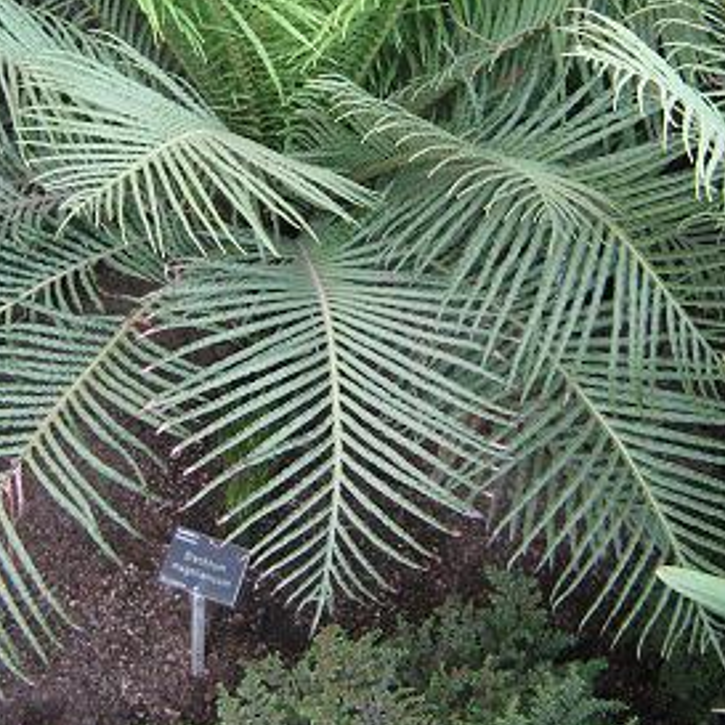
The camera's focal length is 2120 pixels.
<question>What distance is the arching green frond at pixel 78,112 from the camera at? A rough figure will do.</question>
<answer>The camera is 2.3 m from the arching green frond at pixel 78,112.</answer>
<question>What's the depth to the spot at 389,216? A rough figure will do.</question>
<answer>Approximately 2.4 m.</answer>
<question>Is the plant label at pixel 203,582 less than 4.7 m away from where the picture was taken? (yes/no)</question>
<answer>yes</answer>
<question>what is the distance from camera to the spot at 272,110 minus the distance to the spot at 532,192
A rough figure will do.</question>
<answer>I'd say 0.4 m.</answer>
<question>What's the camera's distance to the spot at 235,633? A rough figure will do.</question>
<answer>The spot at 235,633 sits about 2.6 m away.</answer>
